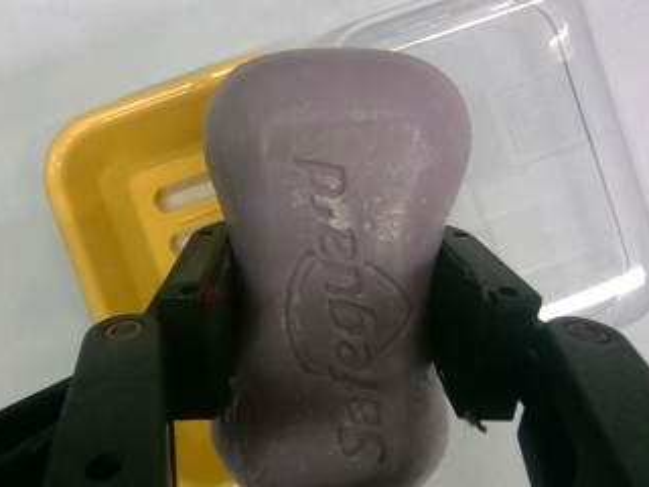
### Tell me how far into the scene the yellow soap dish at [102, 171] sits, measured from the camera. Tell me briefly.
Depth: 144 millimetres.

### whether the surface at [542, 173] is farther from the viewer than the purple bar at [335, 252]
yes

